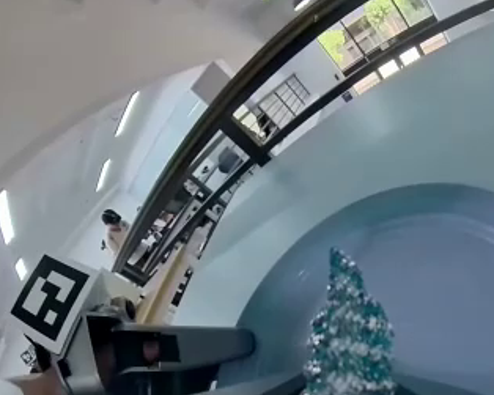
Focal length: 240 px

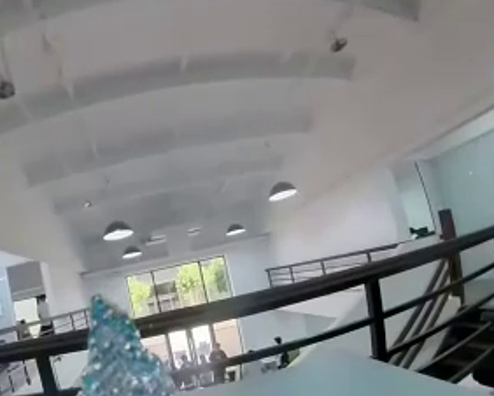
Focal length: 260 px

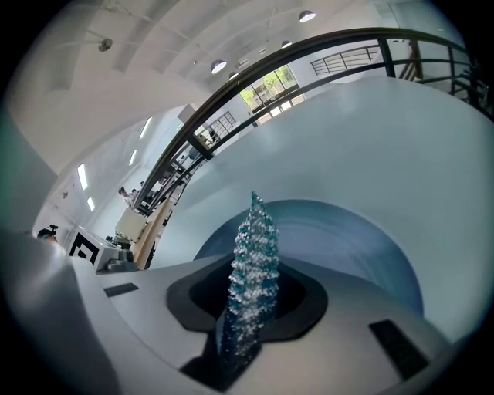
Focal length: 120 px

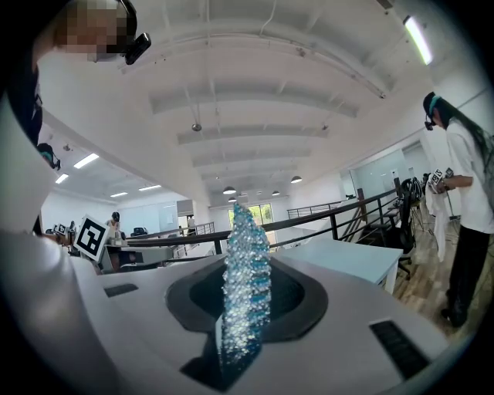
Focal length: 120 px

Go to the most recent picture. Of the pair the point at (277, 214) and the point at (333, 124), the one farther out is the point at (277, 214).
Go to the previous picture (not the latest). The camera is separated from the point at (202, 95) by 155.3 in.
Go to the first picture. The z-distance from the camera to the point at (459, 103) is 8.8 in.
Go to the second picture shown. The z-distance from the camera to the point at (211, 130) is 196.4 in.
